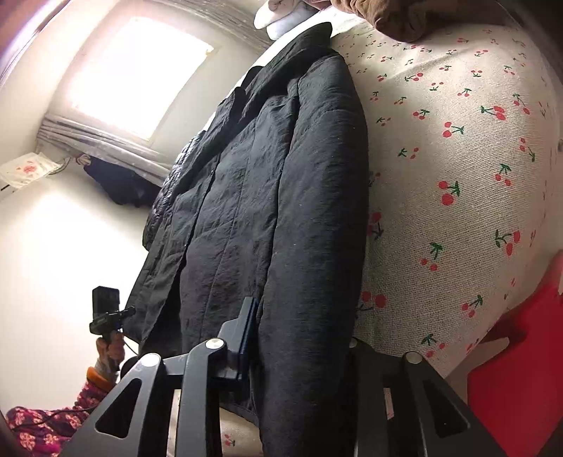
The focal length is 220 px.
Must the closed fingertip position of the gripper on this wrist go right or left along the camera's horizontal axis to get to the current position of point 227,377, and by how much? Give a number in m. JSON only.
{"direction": "left", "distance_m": 0.021}

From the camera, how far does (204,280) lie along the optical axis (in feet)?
0.646

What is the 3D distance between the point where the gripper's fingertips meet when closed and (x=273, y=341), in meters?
0.046

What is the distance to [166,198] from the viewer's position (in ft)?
2.325

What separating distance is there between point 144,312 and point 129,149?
2.241 m

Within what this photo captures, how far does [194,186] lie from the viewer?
452 millimetres

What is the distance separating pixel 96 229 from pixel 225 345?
6.648ft

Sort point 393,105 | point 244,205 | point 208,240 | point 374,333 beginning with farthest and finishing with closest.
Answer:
point 208,240 > point 244,205 > point 393,105 > point 374,333

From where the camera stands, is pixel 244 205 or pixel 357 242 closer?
pixel 357 242

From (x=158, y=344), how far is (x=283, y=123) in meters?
0.338

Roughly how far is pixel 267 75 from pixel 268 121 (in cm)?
17.9

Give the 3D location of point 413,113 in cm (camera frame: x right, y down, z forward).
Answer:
(9.0, -9.3, 10.8)

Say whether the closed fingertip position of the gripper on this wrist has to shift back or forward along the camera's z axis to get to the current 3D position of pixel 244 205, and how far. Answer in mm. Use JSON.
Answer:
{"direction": "forward", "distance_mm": 73}

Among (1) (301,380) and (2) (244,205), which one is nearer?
(1) (301,380)

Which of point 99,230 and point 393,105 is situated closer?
point 393,105

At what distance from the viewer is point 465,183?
0.074m

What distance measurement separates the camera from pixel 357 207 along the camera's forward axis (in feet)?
0.287

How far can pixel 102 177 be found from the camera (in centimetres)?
160.3

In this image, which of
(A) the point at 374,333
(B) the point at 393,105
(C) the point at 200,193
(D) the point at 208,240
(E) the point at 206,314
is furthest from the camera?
(C) the point at 200,193

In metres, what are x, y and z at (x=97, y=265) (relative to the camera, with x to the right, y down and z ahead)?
(-1.339, 0.128, 1.154)

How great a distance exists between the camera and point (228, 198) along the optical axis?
0.246m

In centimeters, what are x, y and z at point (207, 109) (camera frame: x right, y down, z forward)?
(-86.3, -159.2, 202.7)

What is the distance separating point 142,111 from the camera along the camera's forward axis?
1758 mm

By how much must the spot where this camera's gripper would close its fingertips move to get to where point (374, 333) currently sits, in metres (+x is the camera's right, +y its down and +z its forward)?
(0.045, 0.007, -0.032)

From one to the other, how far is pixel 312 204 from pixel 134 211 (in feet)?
8.099

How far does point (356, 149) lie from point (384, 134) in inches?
2.08

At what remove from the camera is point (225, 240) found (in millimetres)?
205
